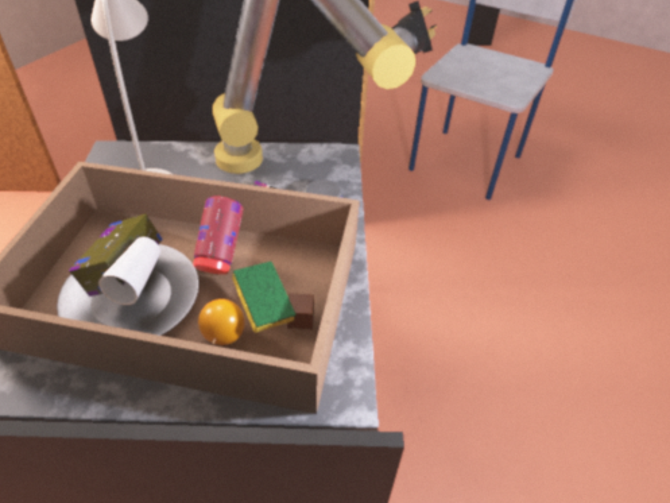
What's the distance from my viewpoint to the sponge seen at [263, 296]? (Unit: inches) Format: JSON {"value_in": 36}
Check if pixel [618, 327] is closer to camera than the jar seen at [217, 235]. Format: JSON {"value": false}
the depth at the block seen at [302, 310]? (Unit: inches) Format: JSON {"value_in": 37}
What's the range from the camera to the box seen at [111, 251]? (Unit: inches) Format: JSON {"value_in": 36}
